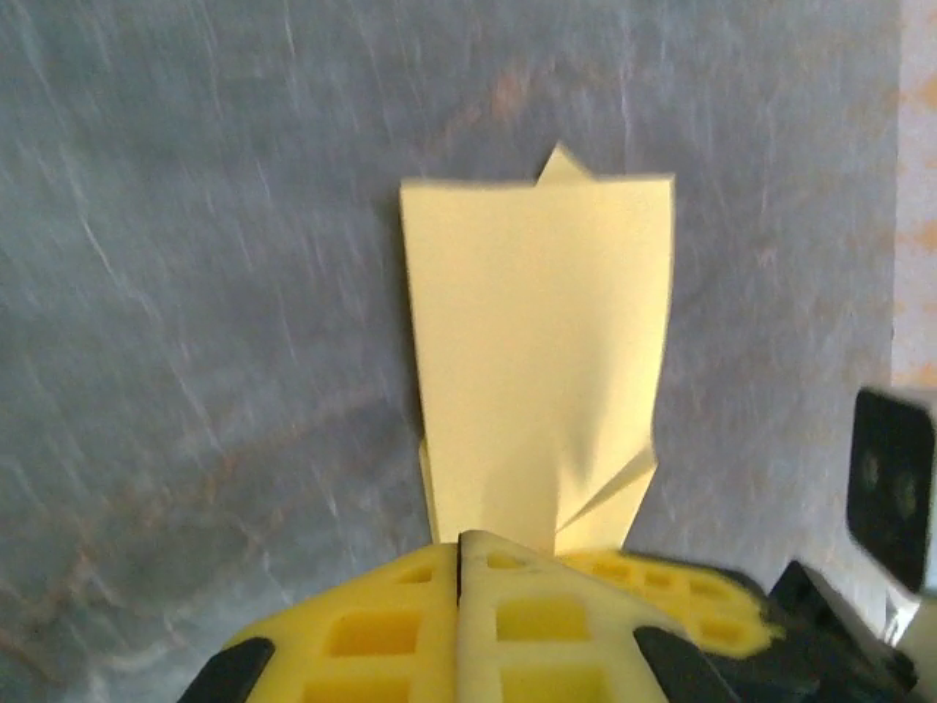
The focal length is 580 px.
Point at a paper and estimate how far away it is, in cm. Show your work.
Pixel: (542, 284)
Edge pixels: (536, 188), (563, 549)
Apparent size = sqrt((563 - 536)^2 + (549 - 188)^2) = 362 px
Physical size: about 10.6 cm
Distance = focal length * physical size / apparent size = 580 * 10.6 / 362 = 17.0 cm
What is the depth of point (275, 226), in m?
0.11
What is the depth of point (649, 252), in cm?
20.7
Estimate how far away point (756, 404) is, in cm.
29.1
